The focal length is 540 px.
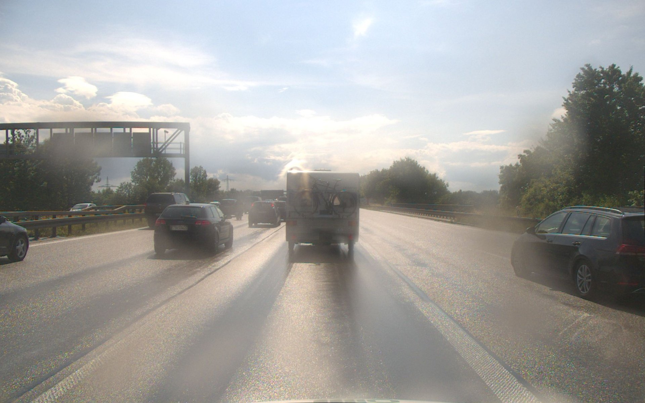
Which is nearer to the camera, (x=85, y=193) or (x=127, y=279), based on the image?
(x=127, y=279)

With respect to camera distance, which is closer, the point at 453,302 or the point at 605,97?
the point at 453,302

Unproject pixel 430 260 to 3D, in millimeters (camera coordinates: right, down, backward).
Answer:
(2695, 1558, -14251)

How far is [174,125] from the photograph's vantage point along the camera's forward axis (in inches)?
1877

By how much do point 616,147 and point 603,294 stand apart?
26886 mm

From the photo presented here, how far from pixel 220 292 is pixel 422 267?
5.35 meters

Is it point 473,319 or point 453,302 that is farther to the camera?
point 453,302

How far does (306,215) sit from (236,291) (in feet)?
20.1

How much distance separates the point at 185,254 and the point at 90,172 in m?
64.8

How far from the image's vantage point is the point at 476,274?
11.3m

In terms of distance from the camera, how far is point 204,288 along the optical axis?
937cm

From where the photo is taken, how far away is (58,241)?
1939 centimetres

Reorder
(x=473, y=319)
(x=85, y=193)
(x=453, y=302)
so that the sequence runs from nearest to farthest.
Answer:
(x=473, y=319)
(x=453, y=302)
(x=85, y=193)

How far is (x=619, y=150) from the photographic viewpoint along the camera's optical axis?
27.8 m

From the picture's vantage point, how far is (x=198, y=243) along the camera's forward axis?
14640mm

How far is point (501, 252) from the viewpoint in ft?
54.1

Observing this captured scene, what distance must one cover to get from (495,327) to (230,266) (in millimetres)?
7358

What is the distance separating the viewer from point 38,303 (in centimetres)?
797

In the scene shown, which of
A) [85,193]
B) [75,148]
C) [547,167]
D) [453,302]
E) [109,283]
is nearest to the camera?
[453,302]

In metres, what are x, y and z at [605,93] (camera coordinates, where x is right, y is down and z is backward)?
(14.86, -5.33, -29.05)

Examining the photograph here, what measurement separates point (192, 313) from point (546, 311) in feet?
15.9

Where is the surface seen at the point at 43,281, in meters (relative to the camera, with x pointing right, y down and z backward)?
(-5.26, 1.47, -10.06)

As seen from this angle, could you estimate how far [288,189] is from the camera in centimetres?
1555
